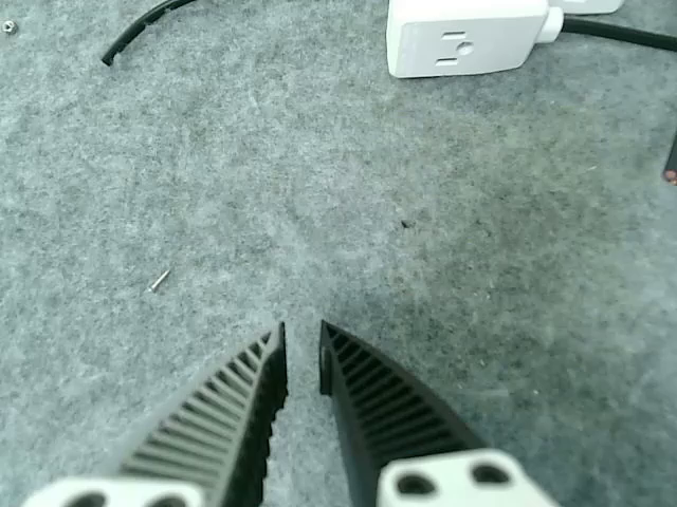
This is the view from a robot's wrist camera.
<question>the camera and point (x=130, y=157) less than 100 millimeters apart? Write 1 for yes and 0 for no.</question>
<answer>0</answer>
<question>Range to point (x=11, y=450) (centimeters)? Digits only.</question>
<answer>16.0</answer>
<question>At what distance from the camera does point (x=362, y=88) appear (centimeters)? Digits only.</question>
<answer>18.0</answer>
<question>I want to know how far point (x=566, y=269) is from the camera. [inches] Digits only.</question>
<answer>6.0</answer>
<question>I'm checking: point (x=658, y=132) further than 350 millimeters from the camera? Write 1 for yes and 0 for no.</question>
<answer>0</answer>
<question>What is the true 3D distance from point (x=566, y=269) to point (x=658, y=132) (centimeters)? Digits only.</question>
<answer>5.9</answer>
